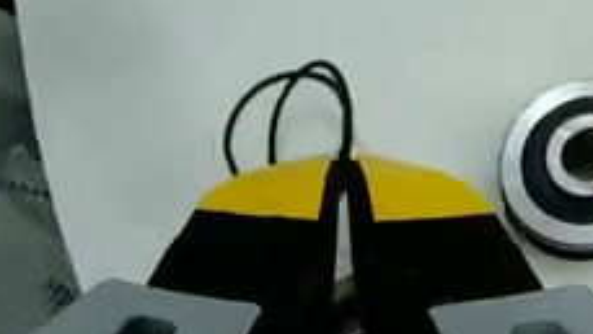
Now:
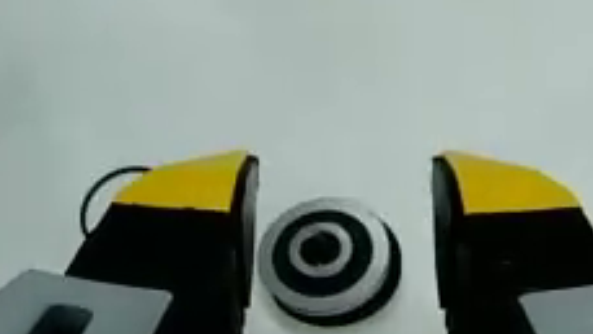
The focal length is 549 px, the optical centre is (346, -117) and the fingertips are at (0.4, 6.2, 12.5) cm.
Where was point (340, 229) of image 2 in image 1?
out of view
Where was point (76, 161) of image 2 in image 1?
[196, 83]
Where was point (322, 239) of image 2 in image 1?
[590, 138]
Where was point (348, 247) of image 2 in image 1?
out of view
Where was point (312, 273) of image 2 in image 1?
[577, 189]
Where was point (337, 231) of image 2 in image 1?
out of view
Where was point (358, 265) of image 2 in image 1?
out of view
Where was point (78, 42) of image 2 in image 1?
out of view
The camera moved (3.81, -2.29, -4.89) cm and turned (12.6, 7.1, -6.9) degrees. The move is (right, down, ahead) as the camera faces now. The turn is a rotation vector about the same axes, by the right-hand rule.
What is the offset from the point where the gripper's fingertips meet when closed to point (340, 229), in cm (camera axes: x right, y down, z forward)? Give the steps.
In image 1: out of view, so can't triangulate
Depth by eye ~ 14.4 cm
Right of the camera ~ -0.2 cm
Down from the camera ~ 10.6 cm
From the fingertips = (right, down, depth) - fingertips = (-0.2, 10.6, 14.4) - (0.4, 6.2, 12.5) = (-0.6, 4.4, 1.9) cm
Would closing now pinch that exact spot? no
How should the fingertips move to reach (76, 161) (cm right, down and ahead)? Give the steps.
In image 1: (196, 83)
Lens distortion: too large to triangulate
Depth by eye ~ 20.1 cm
Right of the camera ~ -12.1 cm
Down from the camera ~ 12.4 cm
From the fingertips = (right, down, depth) - fingertips = (-12.1, 12.4, 20.1) - (0.4, 6.2, 12.5) = (-12.5, 6.2, 7.6) cm
Would closing now pinch that exact spot? no
